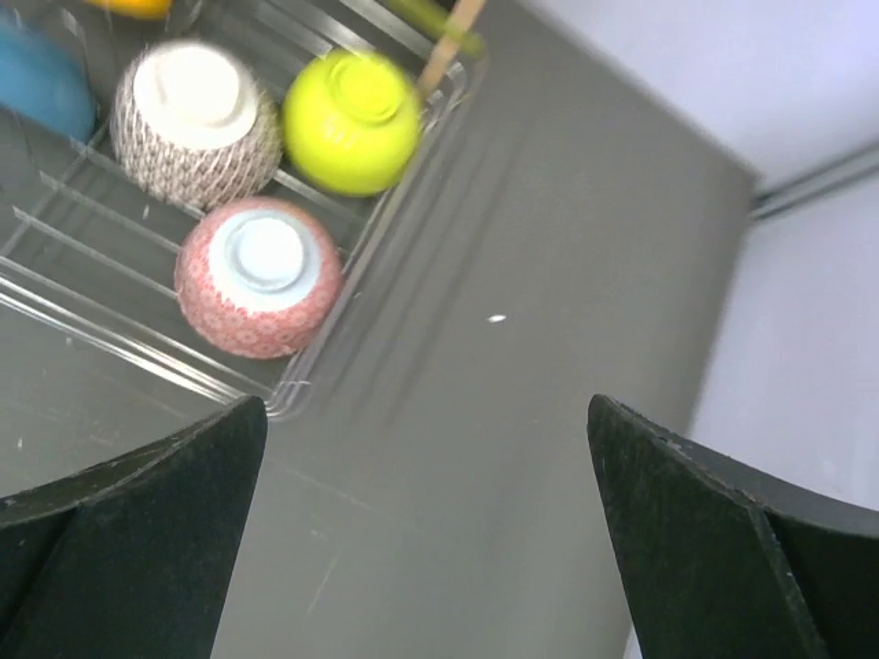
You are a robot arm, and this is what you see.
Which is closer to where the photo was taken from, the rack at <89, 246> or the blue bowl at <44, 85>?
The blue bowl.
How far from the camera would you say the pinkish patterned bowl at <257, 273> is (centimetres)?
About 34.7 centimetres.
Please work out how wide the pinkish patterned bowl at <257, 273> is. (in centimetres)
About 10.4 centimetres.
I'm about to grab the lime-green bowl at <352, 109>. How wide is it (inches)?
About 4.1 inches.
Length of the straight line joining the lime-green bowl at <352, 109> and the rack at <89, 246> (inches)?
About 8.5 inches.
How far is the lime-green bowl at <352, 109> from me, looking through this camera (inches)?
About 15.4 inches.
